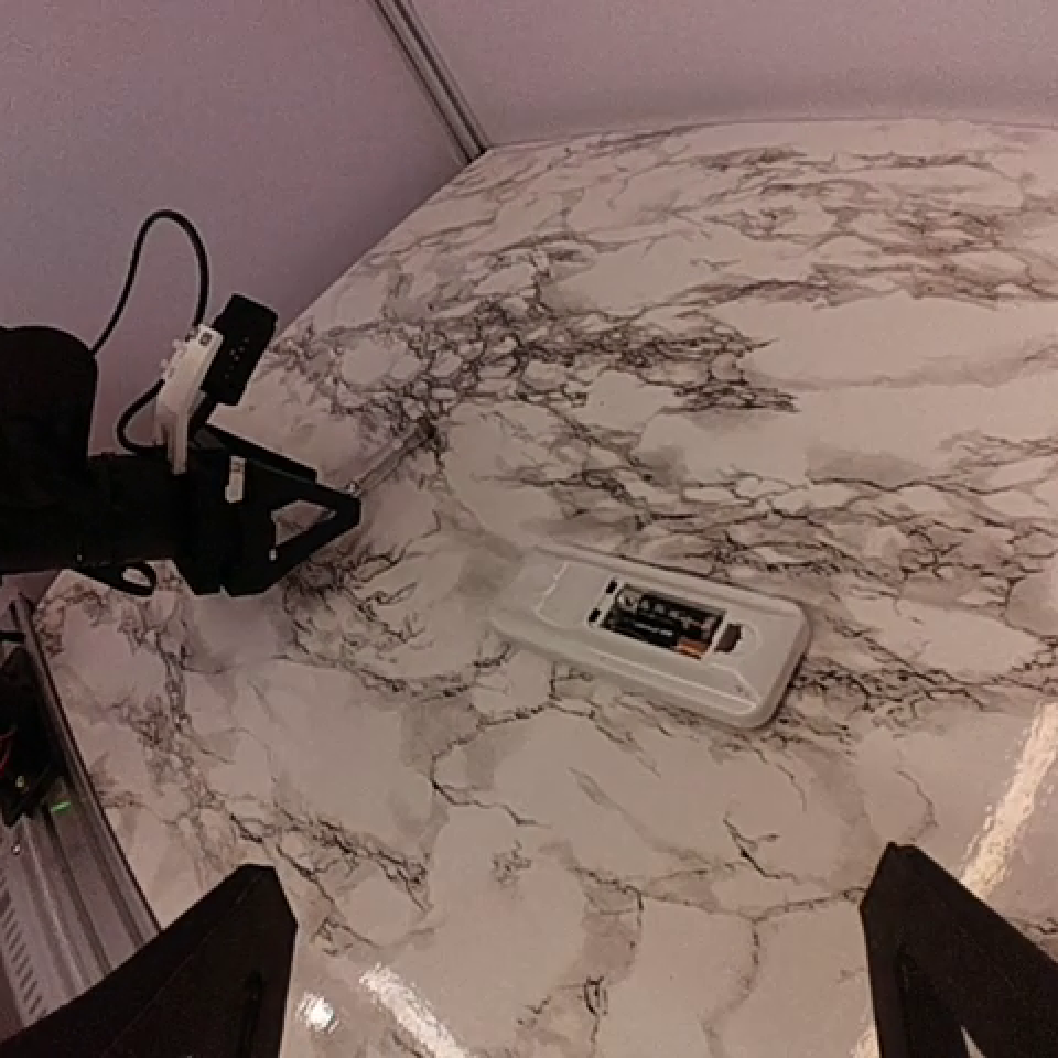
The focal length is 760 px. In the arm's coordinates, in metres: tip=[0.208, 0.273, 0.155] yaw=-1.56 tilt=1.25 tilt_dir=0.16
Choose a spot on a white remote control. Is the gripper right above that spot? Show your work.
White remote control: at (710, 649)
Where the gripper would land: (773, 1002)
Gap right in the picture ≈ -0.002 m
Gap up in the picture ≈ 0.120 m
Picture right, in the arm's axes = (cos(yaw), sin(yaw)) = (cos(-1.56), sin(-1.56)) = (0.011, -1.000)
Picture up, in the arm's axes = (-sin(yaw), cos(yaw)) = (1.000, 0.011)
Move = gap right * picture right + gap up * picture up = -0.002 * (0.011, -1.000) + 0.120 * (1.000, 0.011) = (0.120, 0.003) m
Target = tip + move = (0.208, 0.273) + (0.120, 0.003) = (0.328, 0.276) m
Length of the move = sqrt(0.120^2 + 0.003^2) = 0.120 m
Lined up (within 0.02 m)? 0.120 >= 0.02, so no
